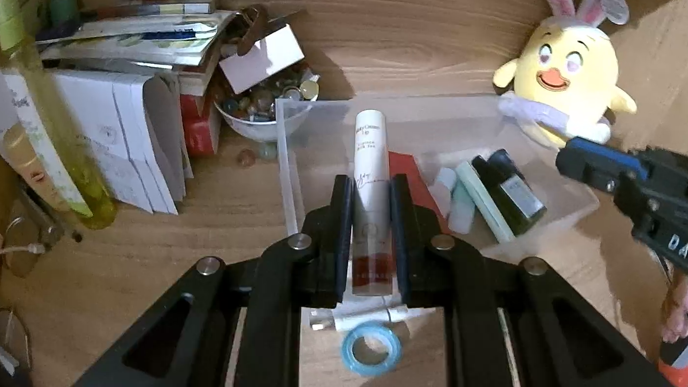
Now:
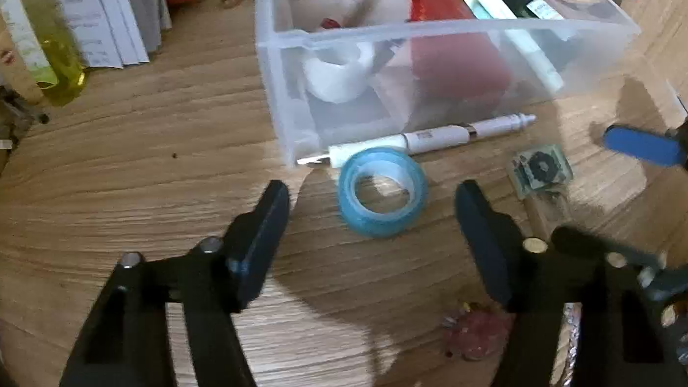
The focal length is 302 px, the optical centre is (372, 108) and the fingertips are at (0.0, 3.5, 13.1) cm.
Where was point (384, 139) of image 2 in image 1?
[373, 313]
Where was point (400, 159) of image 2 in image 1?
[384, 331]
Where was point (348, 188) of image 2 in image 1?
[348, 349]
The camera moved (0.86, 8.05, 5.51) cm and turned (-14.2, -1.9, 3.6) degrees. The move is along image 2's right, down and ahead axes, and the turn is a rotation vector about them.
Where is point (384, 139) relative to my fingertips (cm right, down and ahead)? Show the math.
Same point in image 1: (373, 313)
Lens distortion: too large to triangulate
Depth ≈ 15.0 cm
Right of the camera = (x − centre x) × depth / focal length = (384 − 372) × 15.0 / 302 = 0.6 cm
Down from the camera = (y − centre y) × depth / focal length = (139 − 108) × 15.0 / 302 = 1.5 cm
Offset = (right, down, depth) − fingertips = (0.6, 1.5, 15.0) − (0.0, 3.5, 13.1) = (0.6, -2.0, 1.9) cm
Between the fingers? no
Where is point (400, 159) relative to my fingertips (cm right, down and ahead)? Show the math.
Same point in image 1: (384, 331)
Lens distortion: too large to triangulate
Depth ≈ 13.8 cm
Right of the camera = (x − centre x) × depth / focal length = (400 − 372) × 13.8 / 302 = 1.3 cm
Down from the camera = (y − centre y) × depth / focal length = (159 − 108) × 13.8 / 302 = 2.3 cm
Offset = (right, down, depth) − fingertips = (1.3, 2.3, 13.8) − (0.0, 3.5, 13.1) = (1.3, -1.2, 0.7) cm
Between the fingers? maybe
